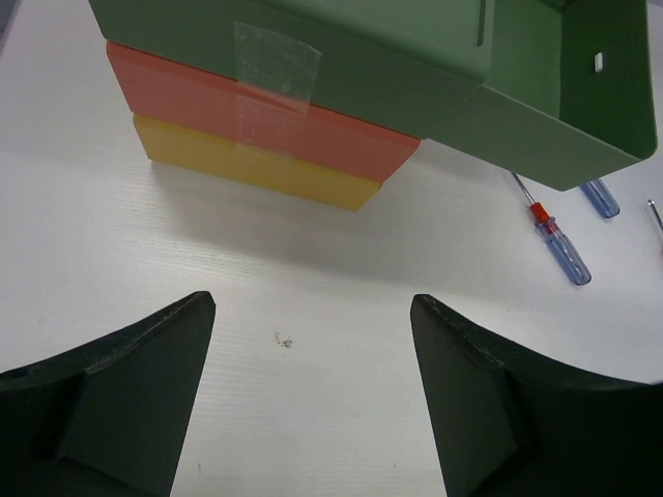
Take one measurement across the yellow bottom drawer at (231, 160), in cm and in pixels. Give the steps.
Physical span ≈ 19.2 cm
Endpoints: (138, 135), (369, 198)
Span in pixels = √((369 − 138)² + (198 − 135)²) = 239 px
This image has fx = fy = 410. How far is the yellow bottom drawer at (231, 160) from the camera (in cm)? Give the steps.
Depth = focal length × physical span ÷ span in pixels = 410 × 19.2 ÷ 239 = 32.9 cm
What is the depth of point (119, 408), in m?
0.08
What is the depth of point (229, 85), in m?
0.23
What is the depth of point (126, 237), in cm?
33.8
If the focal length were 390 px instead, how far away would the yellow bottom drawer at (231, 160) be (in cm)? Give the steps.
Depth = focal length × physical span ÷ span in pixels = 390 × 19.2 ÷ 239 = 31.3 cm
